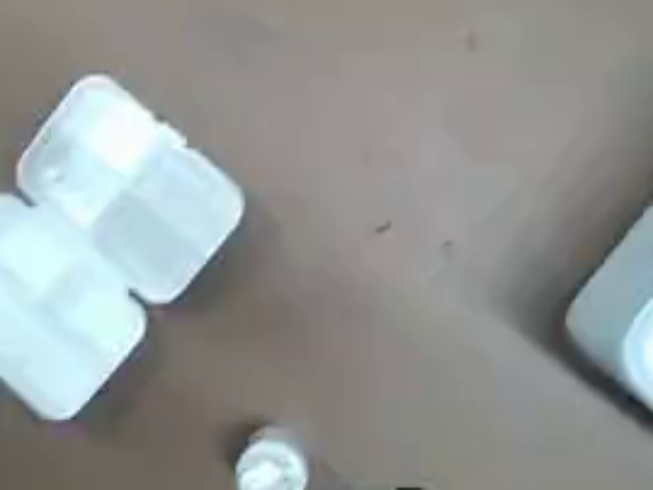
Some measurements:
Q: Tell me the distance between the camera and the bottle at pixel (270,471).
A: 17.4 in
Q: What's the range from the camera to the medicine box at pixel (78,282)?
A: 18.7 in
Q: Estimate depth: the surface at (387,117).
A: 19.0 in
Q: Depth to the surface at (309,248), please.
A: 19.2 in
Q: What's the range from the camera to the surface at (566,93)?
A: 19.0 in
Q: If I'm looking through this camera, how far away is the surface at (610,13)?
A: 18.9 in
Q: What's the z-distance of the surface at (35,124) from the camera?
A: 19.1 in
